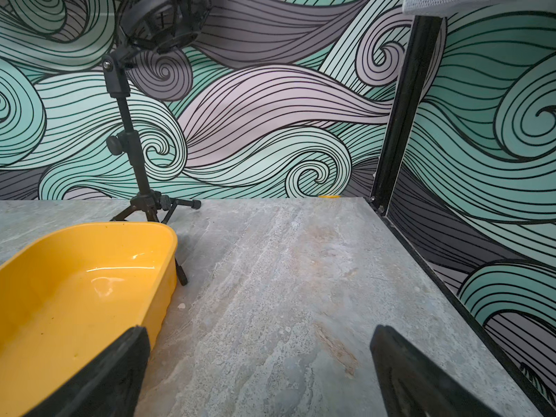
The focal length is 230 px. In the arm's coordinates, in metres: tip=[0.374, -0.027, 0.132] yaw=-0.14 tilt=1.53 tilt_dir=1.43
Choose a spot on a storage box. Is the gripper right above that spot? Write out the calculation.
Storage box: at (42, 306)
Going straight down, the gripper lands: below the image
Error right in the image ≈ -0.232 m
Error up in the image ≈ 0.111 m
Image right, in the arm's axes = (cos(yaw), sin(yaw)) = (cos(-0.14), sin(-0.14)) = (0.990, -0.140)
Image up, in the arm's axes = (-sin(yaw), cos(yaw)) = (0.140, 0.990)
Move = error right · image right + error up · image up = -0.232 · (0.990, -0.140) + 0.111 · (0.140, 0.990) = (-0.214, 0.142) m
Goal = tip + move = (0.374, -0.027) + (-0.214, 0.142) = (0.160, 0.115) m
Length of the move = √((-0.214)² + 0.142²) = 0.257 m
Lined up (within 0.02 m)? 0.257 ≥ 0.02, so no
